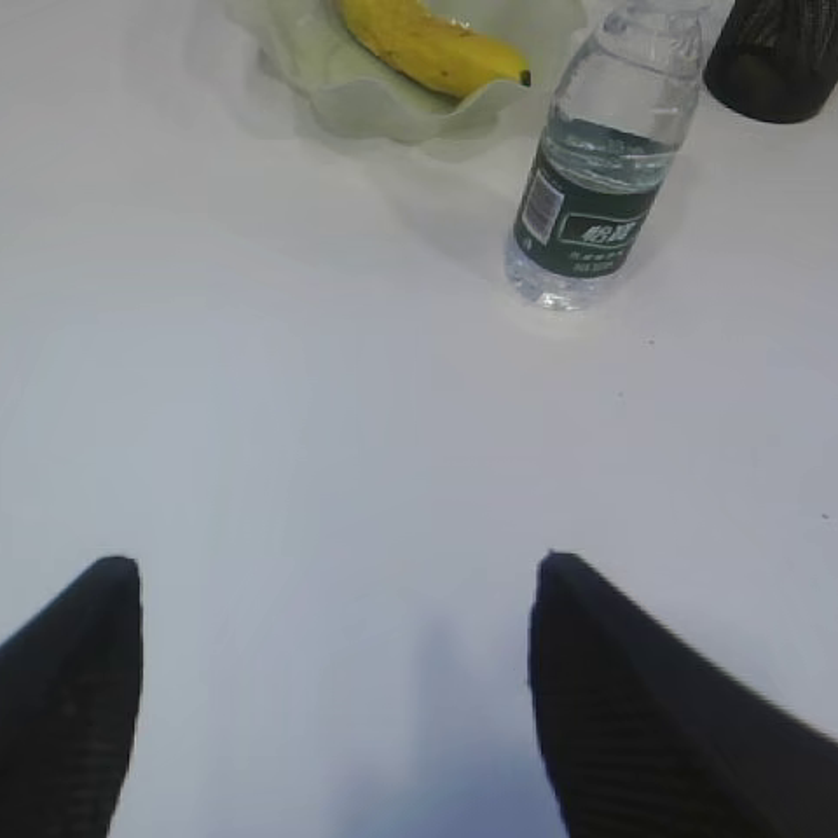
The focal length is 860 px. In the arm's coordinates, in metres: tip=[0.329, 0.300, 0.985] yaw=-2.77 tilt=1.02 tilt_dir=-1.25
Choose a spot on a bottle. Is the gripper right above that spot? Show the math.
Bottle: at (627, 95)
Going straight down, the gripper lands: below the image
Gap right in the image ≈ 0.129 m
Gap up in the image ≈ 0.263 m
Image right, in the arm's axes = (cos(yaw), sin(yaw)) = (cos(-2.77), sin(-2.77)) = (-0.932, -0.363)
Image up, in the arm's axes = (-sin(yaw), cos(yaw)) = (0.363, -0.932)
Move = gap right × image right + gap up × image up = 0.129 × (-0.932, -0.363) + 0.263 × (0.363, -0.932) = (-0.025, -0.292) m
Target = tip + move = (0.329, 0.300) + (-0.025, -0.292) = (0.304, 0.008) m
Length of the move = √((-0.025)² + (-0.292)²) = 0.293 m
Lined up (within 0.02 m)? 0.293 ≥ 0.02, so no
